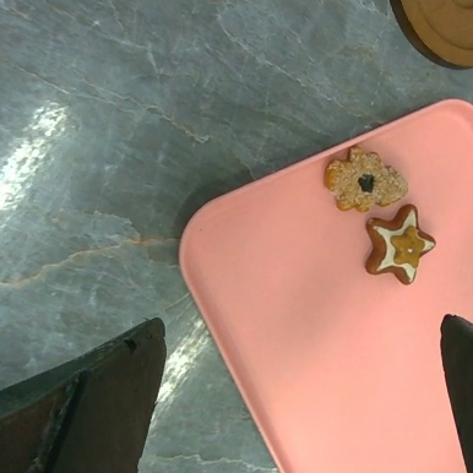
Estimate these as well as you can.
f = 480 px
1. With the gripper held fixed, is a leftward move what the flower cookie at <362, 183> needs to line up with it?
a) Yes b) No
a
2. Along the horizontal axis, is the pink tray at <329, 344> to the left of the gripper?
a) No b) Yes
a
3. Compared with the pink tray at <329, 344>, is the flower cookie down or up in the picture?
a) up b) down
a
